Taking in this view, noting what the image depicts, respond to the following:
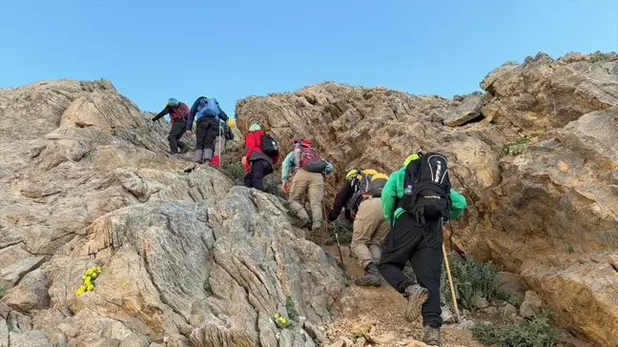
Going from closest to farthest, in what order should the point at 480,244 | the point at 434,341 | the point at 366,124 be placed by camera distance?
1. the point at 434,341
2. the point at 480,244
3. the point at 366,124

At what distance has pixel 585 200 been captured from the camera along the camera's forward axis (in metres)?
8.98

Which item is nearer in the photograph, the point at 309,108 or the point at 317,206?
the point at 317,206

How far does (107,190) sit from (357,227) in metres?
6.26

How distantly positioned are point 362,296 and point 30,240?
6.97 metres

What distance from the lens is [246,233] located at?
9.81 meters

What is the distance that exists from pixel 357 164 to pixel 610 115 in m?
7.71

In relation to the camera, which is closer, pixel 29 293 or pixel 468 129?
pixel 29 293

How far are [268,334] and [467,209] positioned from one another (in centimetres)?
710

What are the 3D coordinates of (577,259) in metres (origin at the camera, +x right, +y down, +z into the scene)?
(5.38, 1.73, 8.80)

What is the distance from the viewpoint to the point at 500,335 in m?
7.65

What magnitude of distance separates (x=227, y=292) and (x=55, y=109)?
12917 millimetres

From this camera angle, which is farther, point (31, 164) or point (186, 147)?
point (186, 147)

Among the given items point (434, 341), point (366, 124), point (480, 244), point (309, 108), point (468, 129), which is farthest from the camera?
point (309, 108)

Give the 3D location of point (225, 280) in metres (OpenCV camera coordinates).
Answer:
(-1.57, 2.01, 8.24)

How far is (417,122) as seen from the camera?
14.7m

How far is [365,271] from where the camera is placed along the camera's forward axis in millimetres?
10070

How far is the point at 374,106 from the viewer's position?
60.6 ft

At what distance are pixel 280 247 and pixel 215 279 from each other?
1.85 metres

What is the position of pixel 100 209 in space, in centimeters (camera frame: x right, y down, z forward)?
(-486, 83, 1023)

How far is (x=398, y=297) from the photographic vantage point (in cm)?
919

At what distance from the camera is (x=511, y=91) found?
13750 millimetres

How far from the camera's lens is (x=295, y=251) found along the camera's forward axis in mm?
10234
